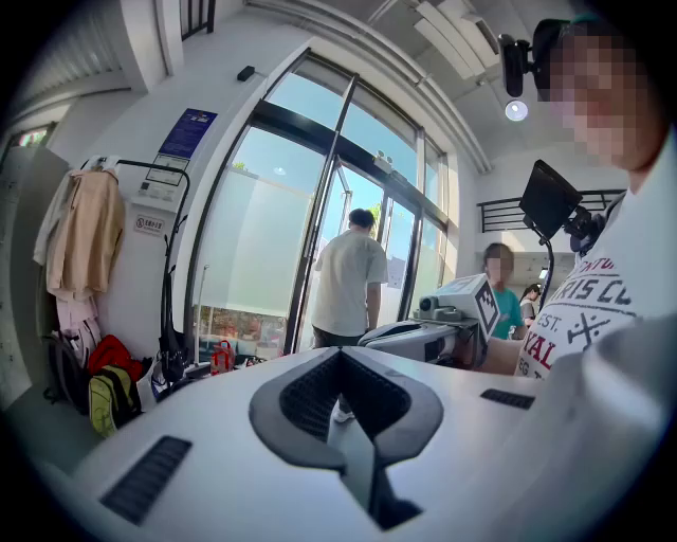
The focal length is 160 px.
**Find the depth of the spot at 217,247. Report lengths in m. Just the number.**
1.18

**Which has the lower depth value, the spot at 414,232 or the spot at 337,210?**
spot at 337,210

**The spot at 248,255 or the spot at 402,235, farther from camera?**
spot at 402,235

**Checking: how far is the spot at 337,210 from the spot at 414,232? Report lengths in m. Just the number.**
1.22

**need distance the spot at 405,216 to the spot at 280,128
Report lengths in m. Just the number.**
1.86

